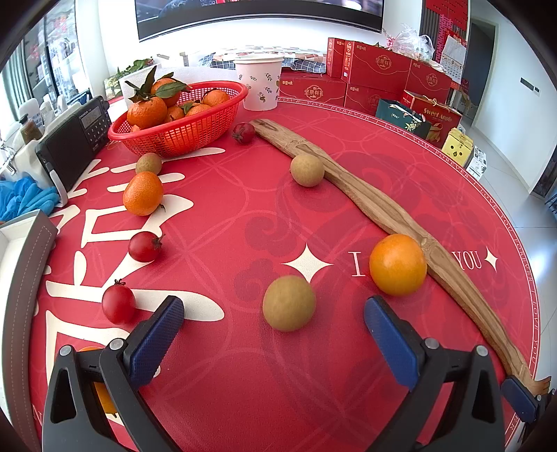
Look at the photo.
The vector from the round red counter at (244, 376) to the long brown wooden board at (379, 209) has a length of 5.6 inches.
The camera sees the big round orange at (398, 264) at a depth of 3.7 inches.
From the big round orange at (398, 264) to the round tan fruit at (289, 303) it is 2.3 inches.
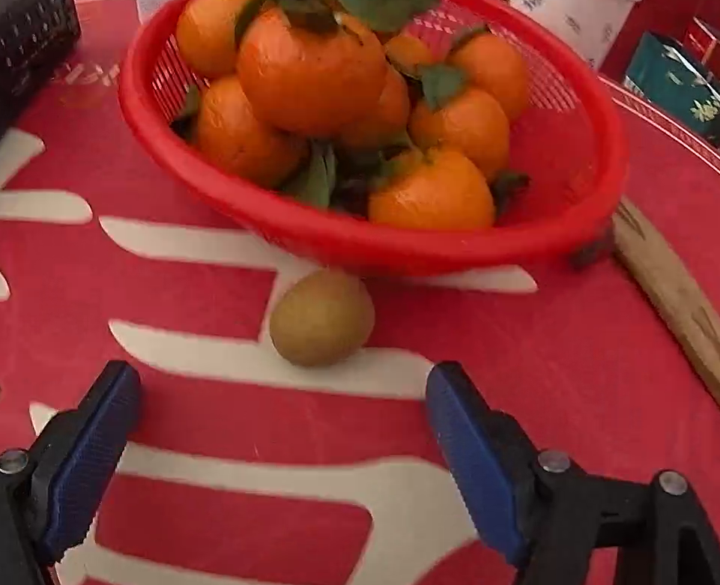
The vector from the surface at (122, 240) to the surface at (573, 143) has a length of 6.5 inches.
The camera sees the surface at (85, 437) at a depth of 3.0 inches.
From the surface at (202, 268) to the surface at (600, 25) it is 8.1 inches.
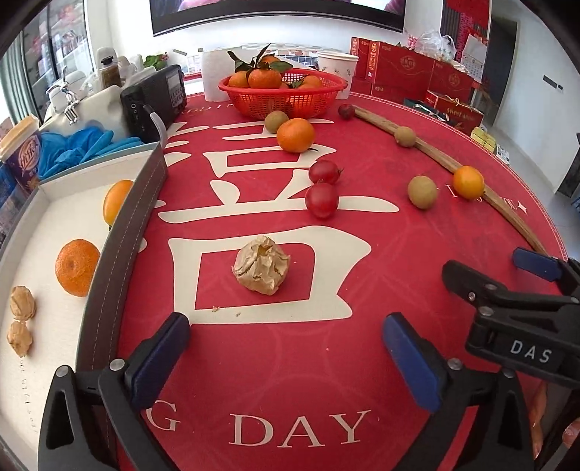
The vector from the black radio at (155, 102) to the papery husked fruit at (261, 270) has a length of 10.6 inches.
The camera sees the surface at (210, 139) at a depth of 9.4 inches.
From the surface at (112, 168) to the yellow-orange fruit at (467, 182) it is 13.7 inches.
